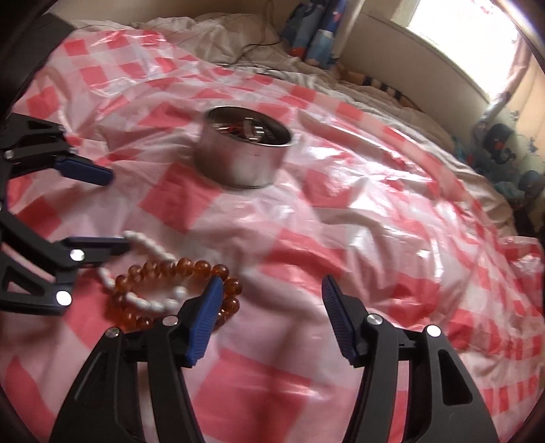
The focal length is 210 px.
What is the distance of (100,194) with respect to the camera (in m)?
0.134

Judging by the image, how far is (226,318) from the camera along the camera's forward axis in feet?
0.373

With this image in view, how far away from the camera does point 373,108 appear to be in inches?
20.89

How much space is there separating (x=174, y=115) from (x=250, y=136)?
0.408 ft

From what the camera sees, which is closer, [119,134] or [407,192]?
[119,134]

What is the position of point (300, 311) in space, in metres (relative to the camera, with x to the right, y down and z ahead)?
(0.017, 0.053, 0.126)

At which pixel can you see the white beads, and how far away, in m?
[153, 249], 0.126 m

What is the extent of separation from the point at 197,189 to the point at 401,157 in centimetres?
38.7

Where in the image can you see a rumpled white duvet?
(211,37)

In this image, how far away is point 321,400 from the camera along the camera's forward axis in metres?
0.085

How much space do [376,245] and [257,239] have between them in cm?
11.2

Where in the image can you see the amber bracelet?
(177, 269)

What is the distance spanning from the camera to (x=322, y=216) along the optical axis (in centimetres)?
20.1

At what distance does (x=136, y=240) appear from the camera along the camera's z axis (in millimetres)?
127

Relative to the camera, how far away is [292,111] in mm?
296

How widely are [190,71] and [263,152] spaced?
16.10 inches

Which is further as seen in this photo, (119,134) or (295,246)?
(119,134)

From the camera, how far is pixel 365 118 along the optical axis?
15.40 inches

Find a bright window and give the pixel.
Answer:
(453, 37)

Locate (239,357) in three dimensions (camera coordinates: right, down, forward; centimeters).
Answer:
(-1.9, 7.2, 10.1)

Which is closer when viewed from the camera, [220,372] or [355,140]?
[220,372]
